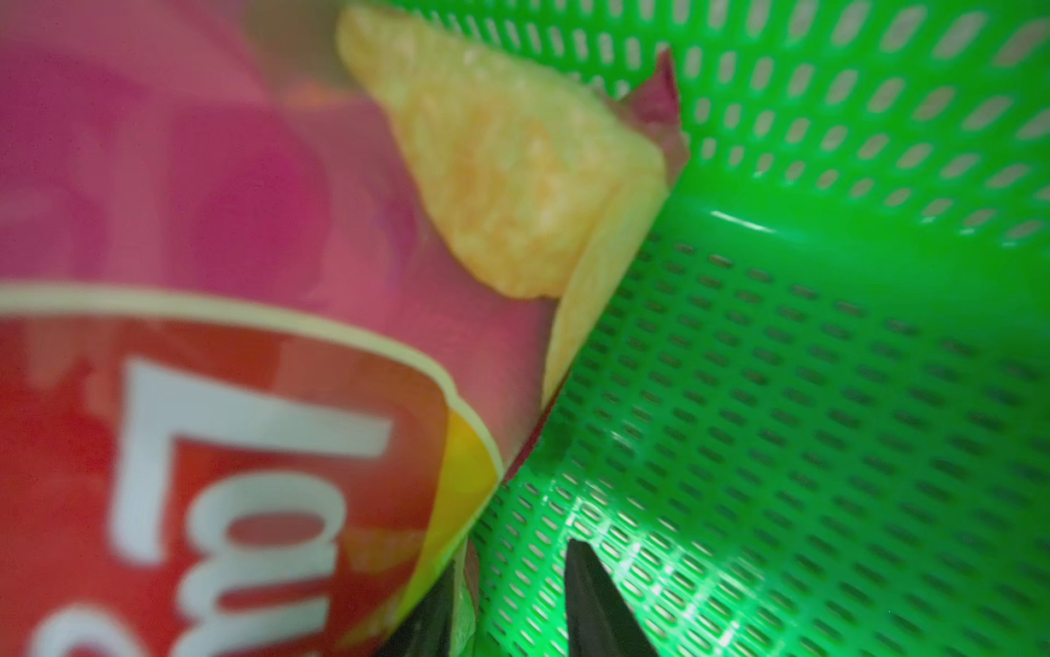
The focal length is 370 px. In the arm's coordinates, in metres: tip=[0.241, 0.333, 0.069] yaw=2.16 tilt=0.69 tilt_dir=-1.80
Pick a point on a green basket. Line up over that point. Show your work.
Green basket: at (793, 455)
Going straight down, the gripper lands at: (580, 492)
Offset right in the image ≈ 0.067 m
Offset up in the image ≈ 0.020 m
Image right, in the arm's axes = (cos(yaw), sin(yaw)) = (cos(2.16), sin(2.16)) = (-0.556, 0.831)
Image up, in the arm's axes = (-sin(yaw), cos(yaw)) = (-0.831, -0.556)
Move = offset right × image right + offset up × image up = 0.067 × (-0.556, 0.831) + 0.020 × (-0.831, -0.556) = (-0.054, 0.045) m
Target = tip + move = (0.241, 0.333) + (-0.054, 0.045) = (0.187, 0.378) m
Length of the move = √((-0.054)² + 0.045²) = 0.070 m
Lined up before moving (within 0.02 m)? 0.070 ≥ 0.02, so no
